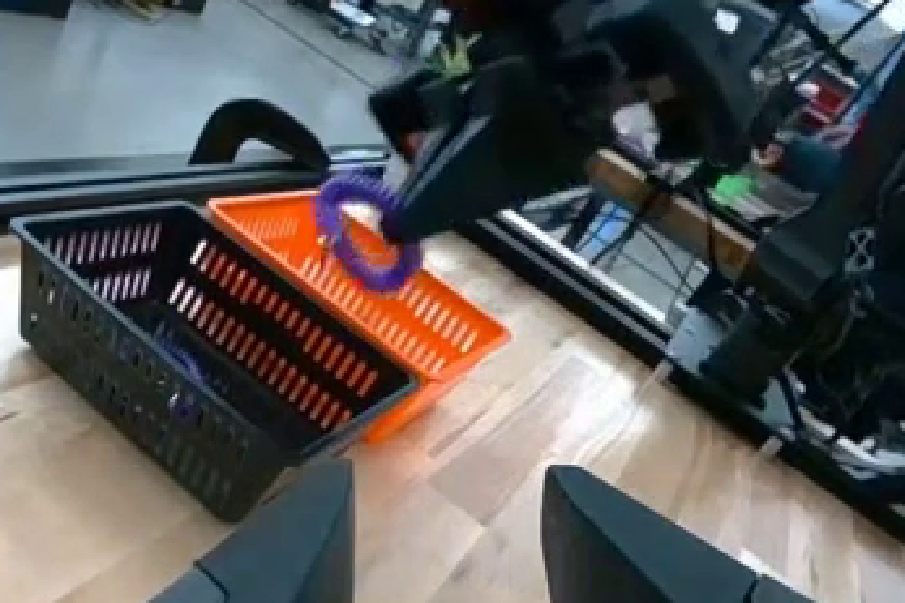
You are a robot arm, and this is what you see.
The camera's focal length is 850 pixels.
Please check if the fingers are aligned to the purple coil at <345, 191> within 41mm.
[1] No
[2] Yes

[2]

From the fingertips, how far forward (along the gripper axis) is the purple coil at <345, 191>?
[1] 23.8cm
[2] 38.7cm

[1]

